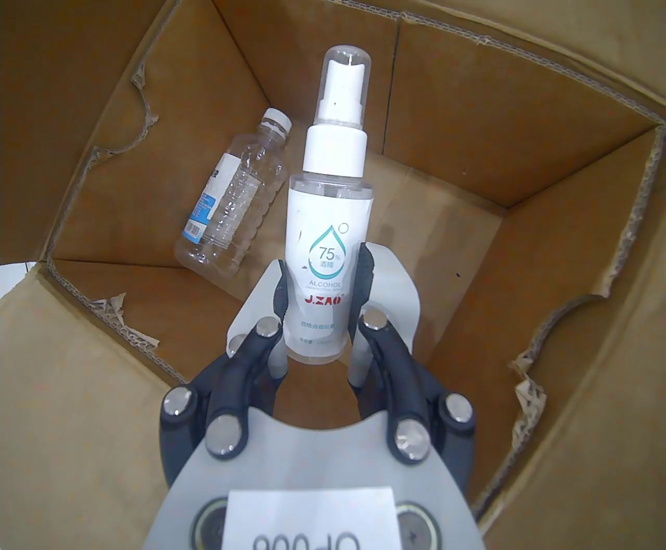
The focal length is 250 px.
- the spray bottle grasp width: 37 mm
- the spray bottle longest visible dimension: 144 mm
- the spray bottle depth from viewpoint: 106 mm
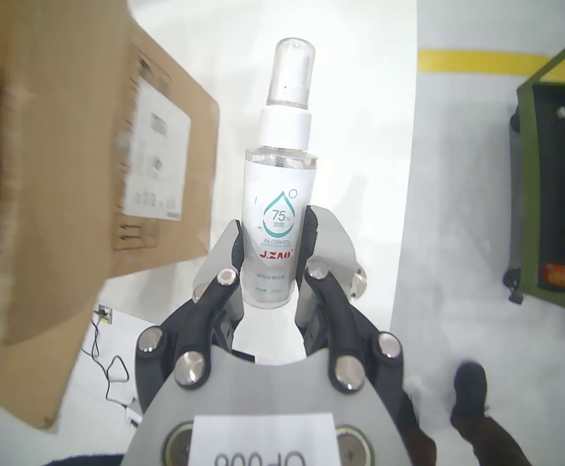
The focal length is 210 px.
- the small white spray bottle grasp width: 35 mm
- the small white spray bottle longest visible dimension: 142 mm
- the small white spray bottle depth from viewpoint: 101 mm
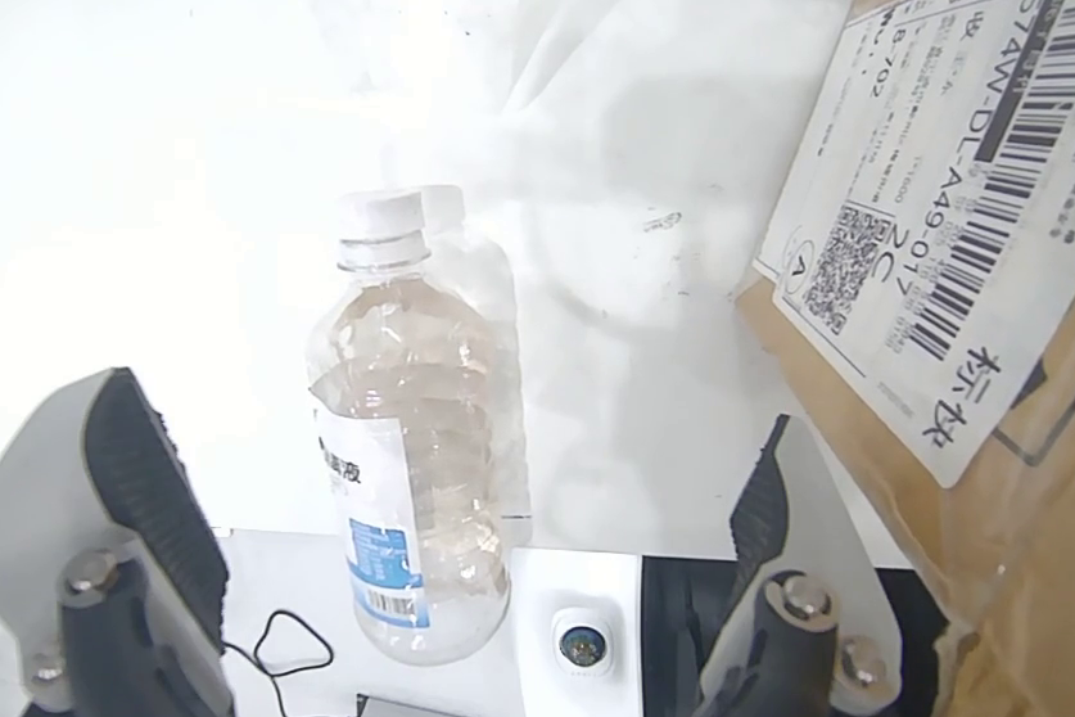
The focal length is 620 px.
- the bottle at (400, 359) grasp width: 66 mm
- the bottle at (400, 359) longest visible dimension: 176 mm
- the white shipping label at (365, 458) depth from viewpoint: 208 mm
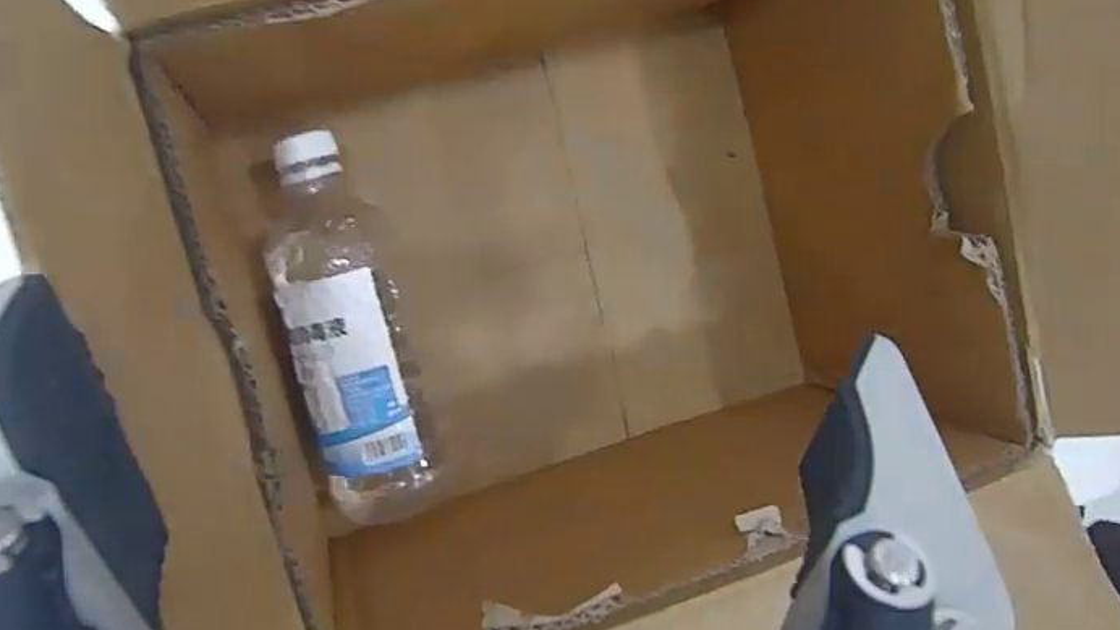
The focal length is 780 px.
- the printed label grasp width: 45 mm
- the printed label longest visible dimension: 91 mm
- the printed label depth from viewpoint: 347 mm
